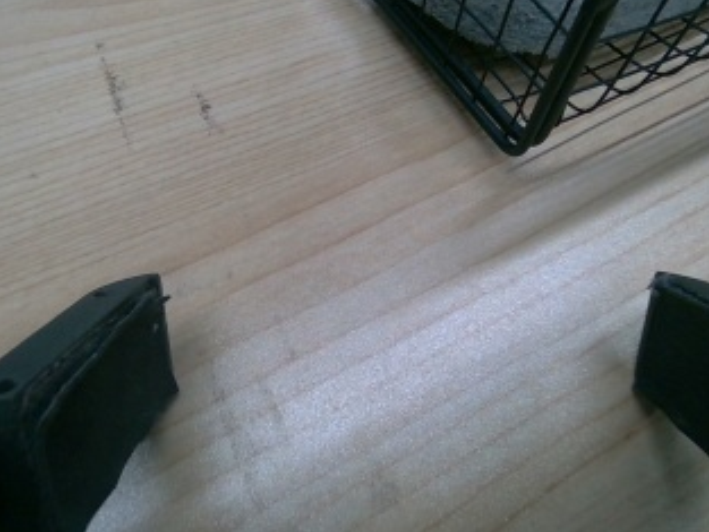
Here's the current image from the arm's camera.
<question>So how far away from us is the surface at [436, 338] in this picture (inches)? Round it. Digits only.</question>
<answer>4</answer>
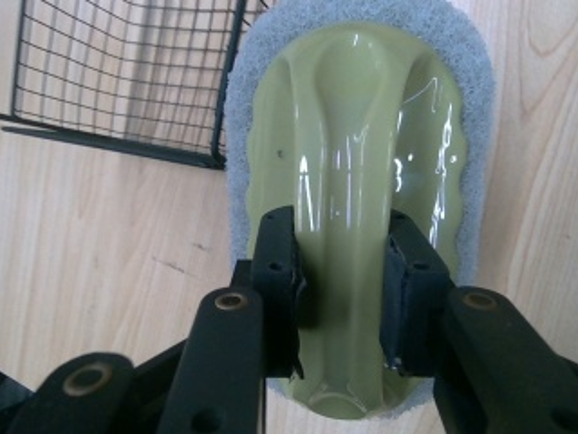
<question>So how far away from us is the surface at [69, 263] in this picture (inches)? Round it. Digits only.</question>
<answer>13</answer>
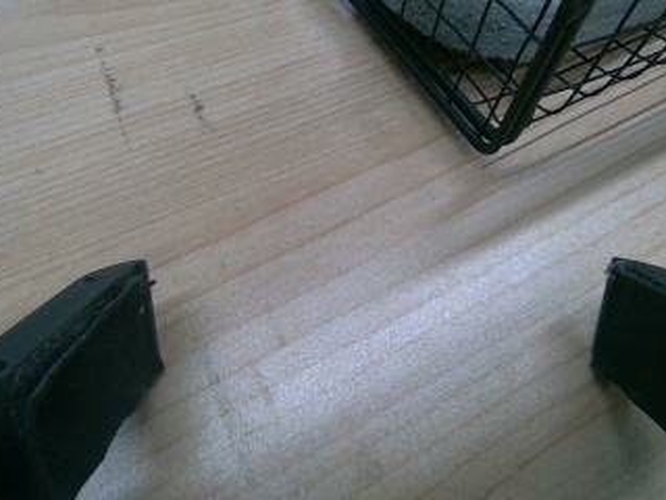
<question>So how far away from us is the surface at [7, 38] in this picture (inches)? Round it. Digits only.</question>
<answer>6</answer>
